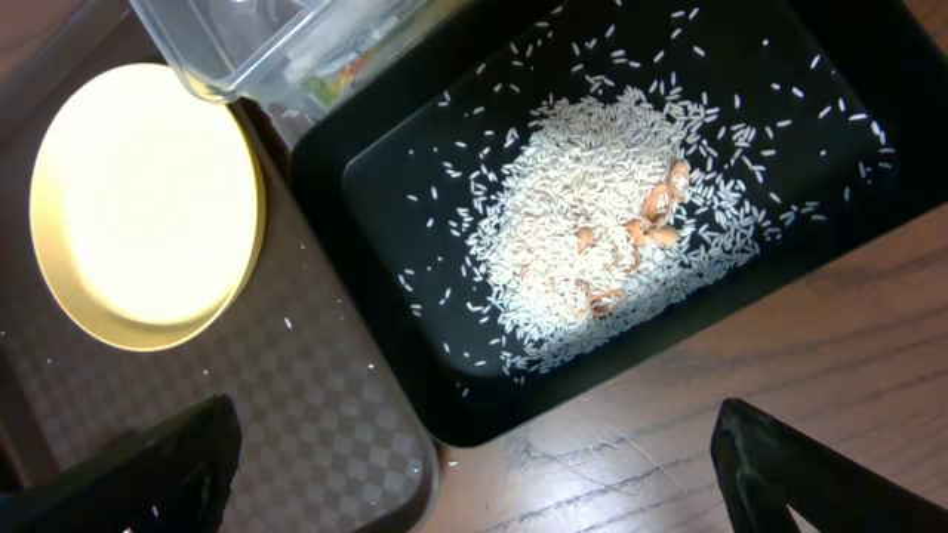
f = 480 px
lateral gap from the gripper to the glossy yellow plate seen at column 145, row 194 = Left by 22.4cm.
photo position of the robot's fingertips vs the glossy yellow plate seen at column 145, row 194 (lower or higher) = Lower.
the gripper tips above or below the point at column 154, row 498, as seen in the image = Above.
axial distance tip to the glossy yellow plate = 24.4cm.
